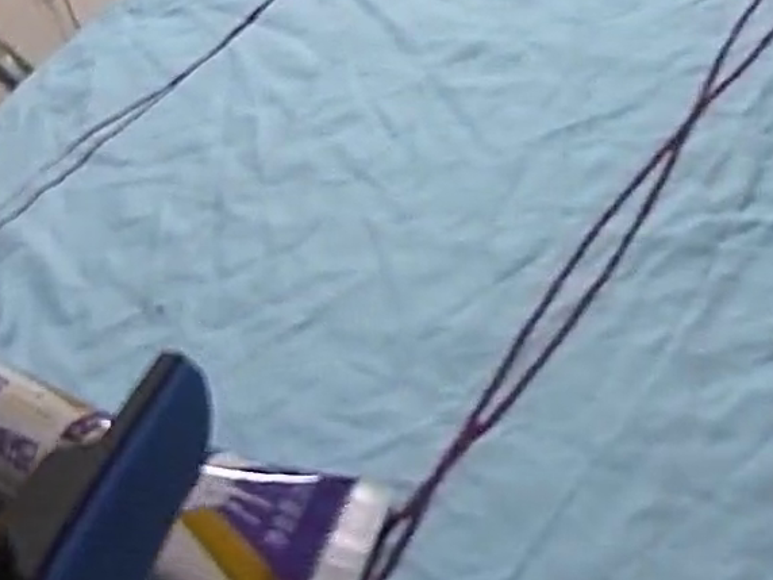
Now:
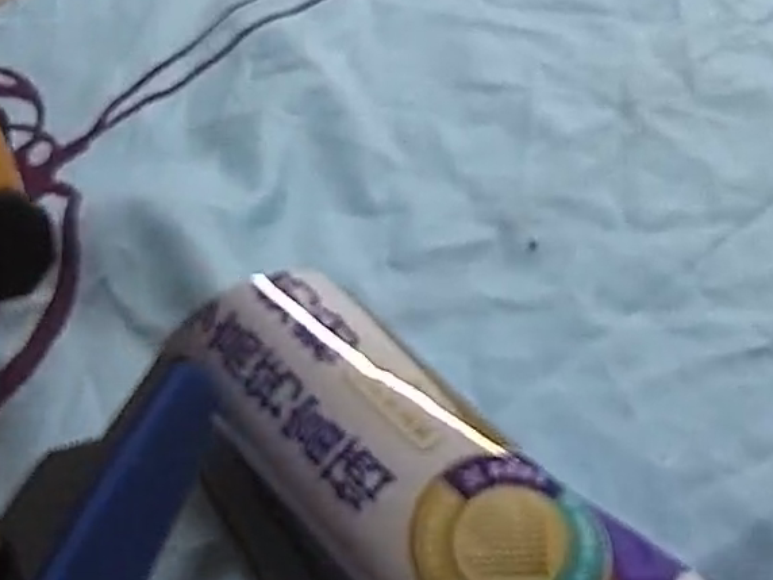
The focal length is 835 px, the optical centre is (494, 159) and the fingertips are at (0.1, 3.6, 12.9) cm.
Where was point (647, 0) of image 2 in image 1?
[237, 128]
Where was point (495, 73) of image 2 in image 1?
[138, 211]
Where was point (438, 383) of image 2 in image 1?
[100, 405]
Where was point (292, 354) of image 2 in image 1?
[4, 410]
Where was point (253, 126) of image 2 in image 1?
out of view
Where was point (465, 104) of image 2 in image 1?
[120, 237]
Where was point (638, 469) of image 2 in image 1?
[225, 418]
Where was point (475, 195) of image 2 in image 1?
[127, 291]
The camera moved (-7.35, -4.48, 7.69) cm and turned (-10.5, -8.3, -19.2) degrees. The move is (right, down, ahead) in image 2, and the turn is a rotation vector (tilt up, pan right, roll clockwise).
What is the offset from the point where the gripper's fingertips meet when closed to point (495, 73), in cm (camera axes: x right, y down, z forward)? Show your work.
Match in image 1: (138, 211)
Lens distortion: too large to triangulate
Depth ≈ 19.7 cm
Right of the camera = (x - centre x) × depth / focal length = (495 - 494) × 19.7 / 835 = 0.0 cm
Down from the camera = (y - centre y) × depth / focal length = (73 - 159) × 19.7 / 835 = -2.0 cm
Offset = (right, down, depth) - fingertips = (0.0, -2.0, 19.7) - (0.1, 3.6, 12.9) = (-0.1, -5.6, 6.8) cm
Is that point where the fingertips would close? no
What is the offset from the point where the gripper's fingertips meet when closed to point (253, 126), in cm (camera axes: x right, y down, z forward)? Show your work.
Match in image 1: out of view, so can't triangulate
Depth ≈ 18.7 cm
Right of the camera ≈ -5.6 cm
Down from the camera ≈ -0.8 cm
Offset = (right, down, depth) - fingertips = (-5.6, -0.8, 18.7) - (0.1, 3.6, 12.9) = (-5.7, -4.4, 5.8) cm
Is that point where the fingertips would close? no
